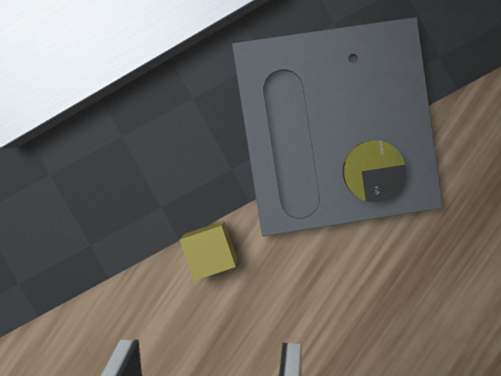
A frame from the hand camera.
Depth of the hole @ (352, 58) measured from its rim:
5 mm
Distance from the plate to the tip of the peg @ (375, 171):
9 mm
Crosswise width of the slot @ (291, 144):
24 mm
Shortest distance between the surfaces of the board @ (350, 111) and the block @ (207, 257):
20 mm
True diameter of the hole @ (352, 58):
6 mm
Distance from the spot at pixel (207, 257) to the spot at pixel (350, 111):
122 mm
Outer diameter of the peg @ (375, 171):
37 mm
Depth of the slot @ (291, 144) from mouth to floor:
5 mm
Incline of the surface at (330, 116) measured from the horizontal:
0°
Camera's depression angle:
86°
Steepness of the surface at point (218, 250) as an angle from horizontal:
0°
